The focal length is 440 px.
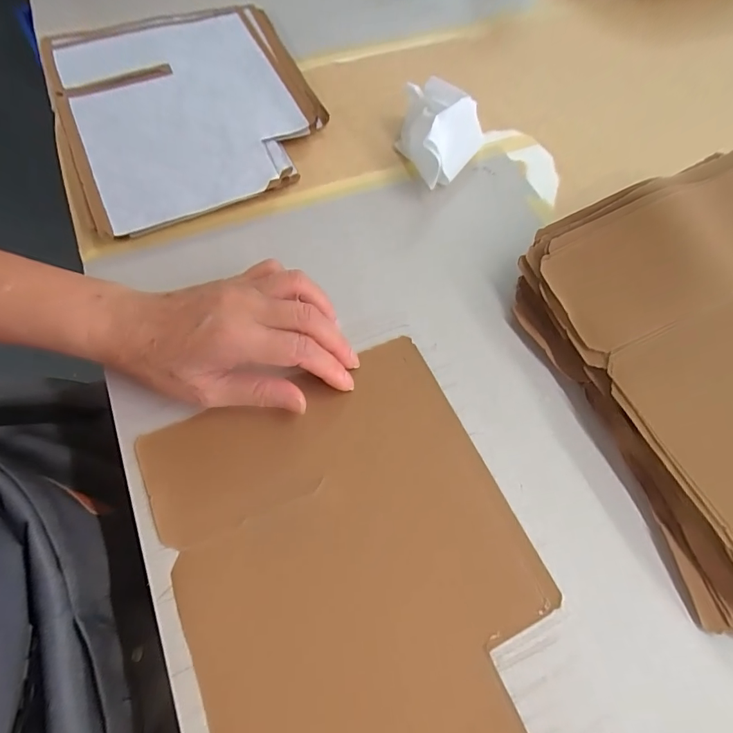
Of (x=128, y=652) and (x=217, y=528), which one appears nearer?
(x=217, y=528)

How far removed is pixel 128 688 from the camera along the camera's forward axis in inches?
10.72

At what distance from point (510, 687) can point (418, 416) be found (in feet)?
0.52

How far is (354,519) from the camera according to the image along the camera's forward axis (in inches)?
10.56

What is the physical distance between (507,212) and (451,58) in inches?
8.43

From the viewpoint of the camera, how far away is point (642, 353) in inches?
11.13

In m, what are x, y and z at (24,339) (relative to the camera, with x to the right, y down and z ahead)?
(-0.204, -0.016, 0.261)

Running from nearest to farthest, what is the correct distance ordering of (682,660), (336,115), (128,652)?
(682,660) → (128,652) → (336,115)

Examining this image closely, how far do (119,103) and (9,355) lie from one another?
255 millimetres

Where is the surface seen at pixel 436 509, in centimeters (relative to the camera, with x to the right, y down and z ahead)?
(4.4, 8.9, 27.3)

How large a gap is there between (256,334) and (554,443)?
0.20 meters

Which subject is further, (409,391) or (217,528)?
(409,391)

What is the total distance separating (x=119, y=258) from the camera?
0.33m

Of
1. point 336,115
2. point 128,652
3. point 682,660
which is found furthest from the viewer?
point 336,115

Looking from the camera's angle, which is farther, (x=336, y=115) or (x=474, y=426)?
(x=336, y=115)

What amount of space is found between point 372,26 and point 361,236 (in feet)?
1.25

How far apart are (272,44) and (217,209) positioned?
0.633 feet

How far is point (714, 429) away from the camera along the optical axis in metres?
0.27

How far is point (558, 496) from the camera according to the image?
278 mm

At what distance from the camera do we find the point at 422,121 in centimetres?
37.0

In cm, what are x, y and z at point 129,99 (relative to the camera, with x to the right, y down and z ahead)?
(-20.6, -23.1, 38.1)

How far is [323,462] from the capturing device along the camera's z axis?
28.0cm

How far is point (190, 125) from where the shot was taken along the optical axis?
0.38 meters
